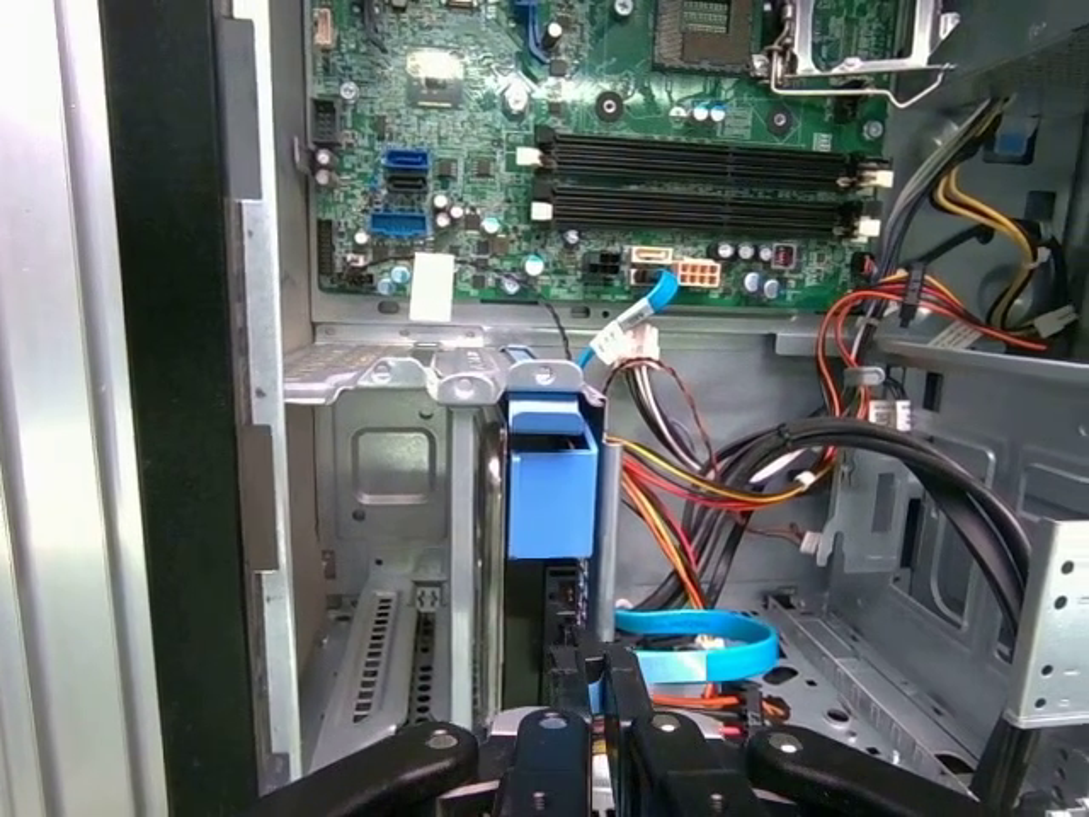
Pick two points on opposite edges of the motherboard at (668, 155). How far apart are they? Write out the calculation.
Real size ≈ 24.8 cm
Opposite edges: (310, 155), (880, 155)
Size in pixels = 880 - 310 = 570 px
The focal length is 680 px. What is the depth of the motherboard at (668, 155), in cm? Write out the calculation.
Depth = focal length × real size / size in pixels = 680 × 24.8 / 570 = 29.6 cm
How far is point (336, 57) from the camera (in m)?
0.27
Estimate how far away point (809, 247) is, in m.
0.31
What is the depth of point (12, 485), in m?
0.13
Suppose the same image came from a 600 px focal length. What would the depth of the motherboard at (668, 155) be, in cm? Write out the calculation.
Depth = focal length × real size / size in pixels = 600 × 24.8 / 570 = 26.1 cm
